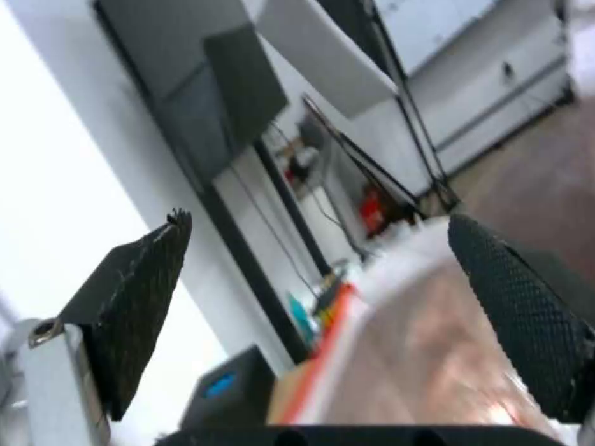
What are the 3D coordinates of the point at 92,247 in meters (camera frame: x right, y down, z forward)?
(-0.513, 0.047, 0.766)

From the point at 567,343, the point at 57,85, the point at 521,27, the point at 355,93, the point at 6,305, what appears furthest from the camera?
the point at 521,27

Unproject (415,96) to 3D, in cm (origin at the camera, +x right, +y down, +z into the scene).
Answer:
(102.6, -82.7, 270.3)

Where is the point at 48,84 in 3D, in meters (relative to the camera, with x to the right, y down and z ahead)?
(-0.525, -0.220, 0.644)

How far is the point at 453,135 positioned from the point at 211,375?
2.678 meters

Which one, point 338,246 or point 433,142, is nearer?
point 338,246

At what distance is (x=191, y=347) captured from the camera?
81.9cm

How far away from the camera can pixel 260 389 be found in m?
0.728

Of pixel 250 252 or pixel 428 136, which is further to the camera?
pixel 428 136

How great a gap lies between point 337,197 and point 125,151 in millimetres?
1619

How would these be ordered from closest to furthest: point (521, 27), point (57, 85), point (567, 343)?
point (567, 343) → point (57, 85) → point (521, 27)

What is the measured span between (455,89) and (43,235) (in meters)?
2.877

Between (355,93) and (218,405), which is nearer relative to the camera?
(218,405)

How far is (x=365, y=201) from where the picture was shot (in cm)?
286.2

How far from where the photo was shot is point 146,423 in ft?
3.074

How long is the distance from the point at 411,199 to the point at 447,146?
49.6 cm

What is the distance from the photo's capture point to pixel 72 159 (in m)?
0.695

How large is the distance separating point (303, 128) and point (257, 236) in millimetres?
1513

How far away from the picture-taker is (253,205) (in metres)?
1.240

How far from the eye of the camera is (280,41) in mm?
1551

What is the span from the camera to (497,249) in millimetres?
94

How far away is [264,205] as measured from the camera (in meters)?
1.326

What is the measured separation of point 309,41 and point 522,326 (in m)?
1.529
